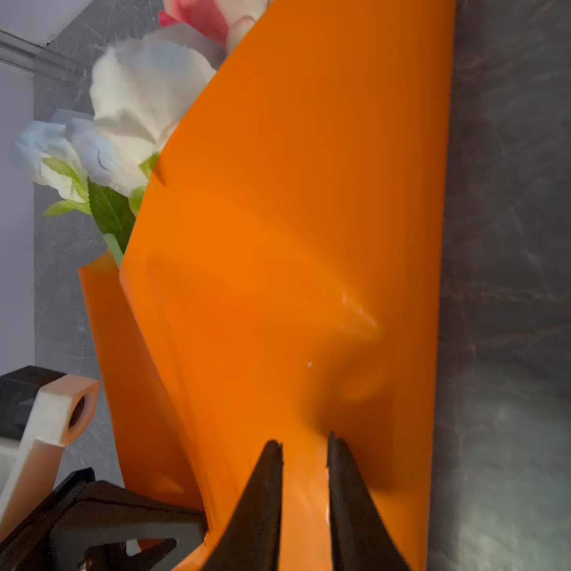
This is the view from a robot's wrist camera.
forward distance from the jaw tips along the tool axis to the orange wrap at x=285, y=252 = 1.8 inches.
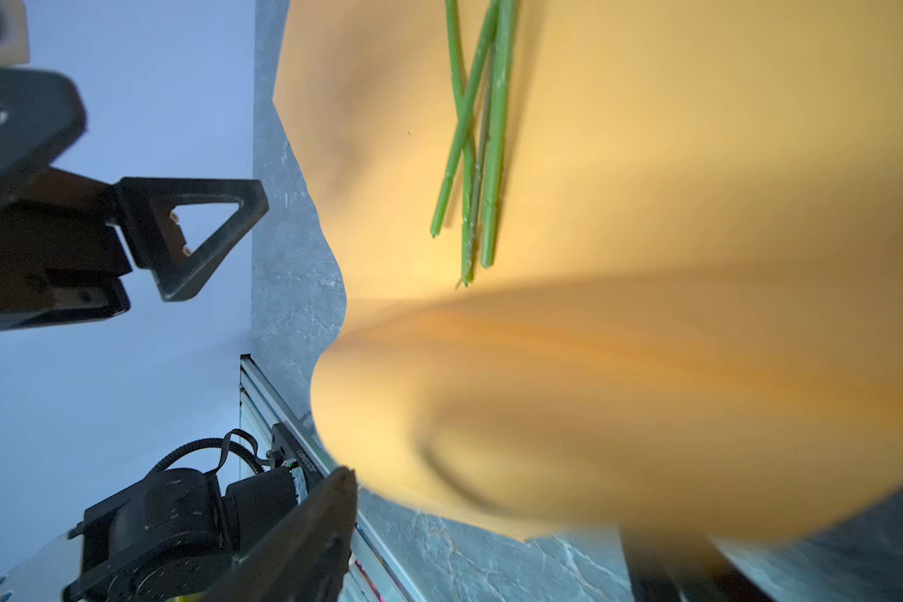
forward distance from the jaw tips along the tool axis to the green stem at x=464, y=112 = 5.1 inches.
